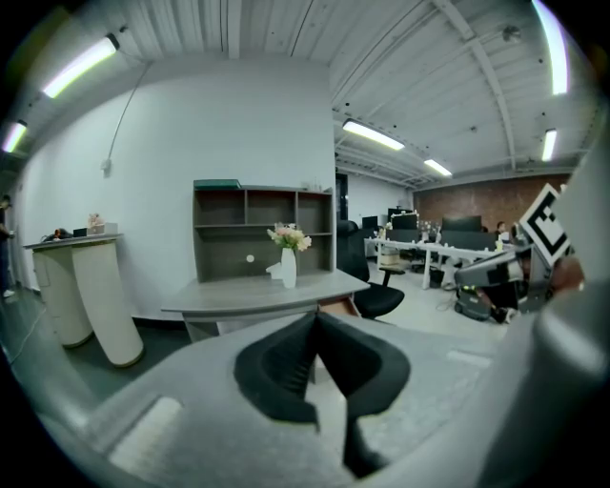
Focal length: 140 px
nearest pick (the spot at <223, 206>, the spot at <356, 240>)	the spot at <223, 206>
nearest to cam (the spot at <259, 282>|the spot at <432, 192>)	the spot at <259, 282>
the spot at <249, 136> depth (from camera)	84.0 centimetres
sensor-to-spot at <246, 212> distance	78.2 centimetres
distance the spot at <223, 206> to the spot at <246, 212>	21.7 centimetres
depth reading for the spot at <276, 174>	93.5 centimetres
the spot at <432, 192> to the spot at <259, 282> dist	571.2 centimetres
